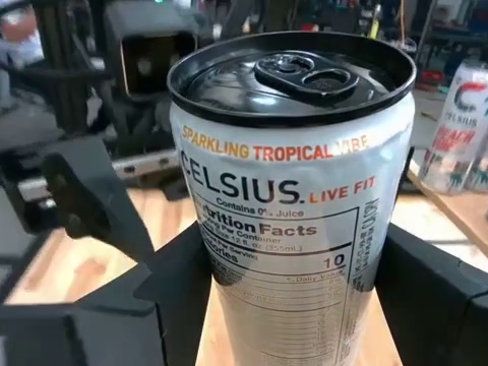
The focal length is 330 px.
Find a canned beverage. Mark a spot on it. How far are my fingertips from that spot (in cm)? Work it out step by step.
Where the fingertips would meet: pixel (298, 237), depth ~ 10.9 cm
Canned beverage: pixel (479, 84), depth ~ 35.8 cm
Forward = object depth - fingertip depth = 35.8 - 10.9 = 24.9 cm
Right of the fingertips ~ 22.2 cm
Down from the fingertips ~ -12.4 cm
Straight-line distance = sqrt(forward**2 + right**2 + down**2) = sqrt(24.9**2 + 22.2**2 + (-12.4)**2) = 35.6 cm
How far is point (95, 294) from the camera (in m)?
0.062
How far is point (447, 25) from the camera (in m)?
3.973
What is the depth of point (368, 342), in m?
0.395
